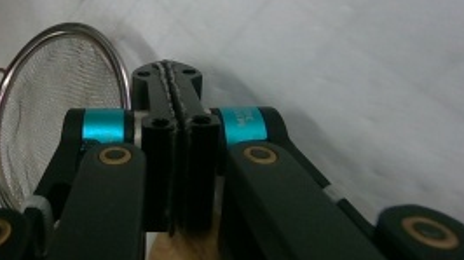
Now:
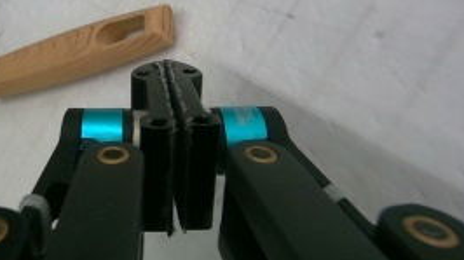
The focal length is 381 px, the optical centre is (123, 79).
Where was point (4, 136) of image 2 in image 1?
out of view
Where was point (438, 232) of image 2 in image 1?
on the gripper
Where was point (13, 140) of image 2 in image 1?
out of view
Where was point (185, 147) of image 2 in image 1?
on the gripper
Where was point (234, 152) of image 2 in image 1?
on the gripper
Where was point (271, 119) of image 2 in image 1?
on the gripper
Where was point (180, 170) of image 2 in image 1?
on the gripper
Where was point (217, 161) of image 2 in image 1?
on the gripper
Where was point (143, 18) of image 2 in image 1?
out of view
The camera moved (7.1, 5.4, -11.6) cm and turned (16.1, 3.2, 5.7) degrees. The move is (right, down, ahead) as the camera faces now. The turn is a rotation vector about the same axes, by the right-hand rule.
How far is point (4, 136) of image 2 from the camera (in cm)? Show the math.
Same point in image 1: out of view, so can't triangulate
Depth by eye ≈ 20.0 cm
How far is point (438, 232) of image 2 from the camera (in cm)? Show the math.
Same point in image 1: it moves with the camera, so can't triangulate
Depth by eye ≈ 5.0 cm
